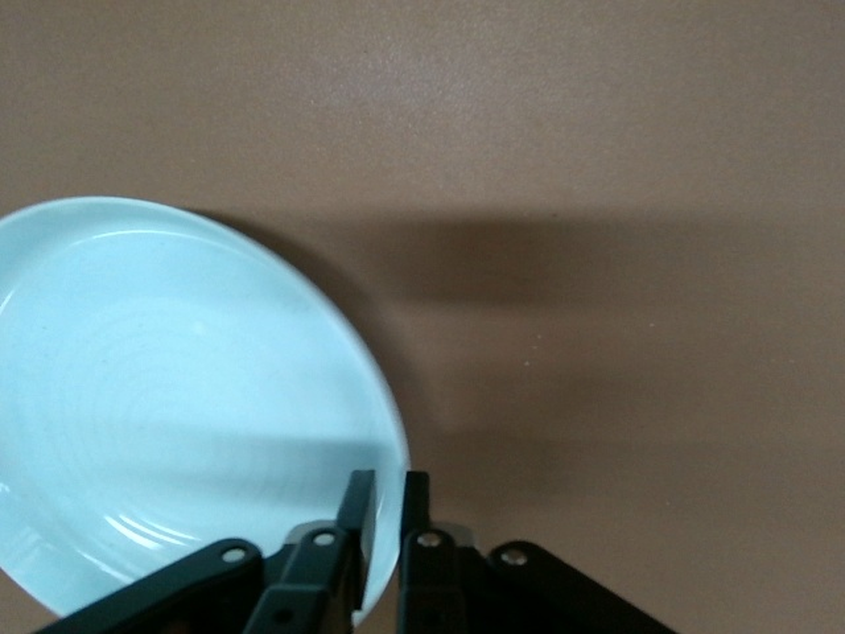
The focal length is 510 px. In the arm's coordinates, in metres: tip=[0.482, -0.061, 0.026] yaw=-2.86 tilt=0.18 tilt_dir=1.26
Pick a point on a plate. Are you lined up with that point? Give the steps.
Plate: pixel (192, 402)
Where the gripper would land: (397, 482)
Offset right in the picture: about -0.077 m
Offset up in the picture: about 0.023 m
Picture right, in the arm's axes = (cos(yaw), sin(yaw)) = (cos(-2.86), sin(-2.86)) = (-0.961, -0.278)
Picture up, in the arm's axes = (-sin(yaw), cos(yaw)) = (0.278, -0.961)
Move = offset right * picture right + offset up * picture up = -0.077 * (-0.961, -0.278) + 0.023 * (0.278, -0.961) = (0.080, -0.001) m
Target = tip + move = (0.482, -0.061) + (0.080, -0.001) = (0.562, -0.062) m
Distance to move = sqrt(0.080^2 + (-0.001)^2) = 0.080 m
Lined up (within 0.02 m)? 0.080 >= 0.02, so no
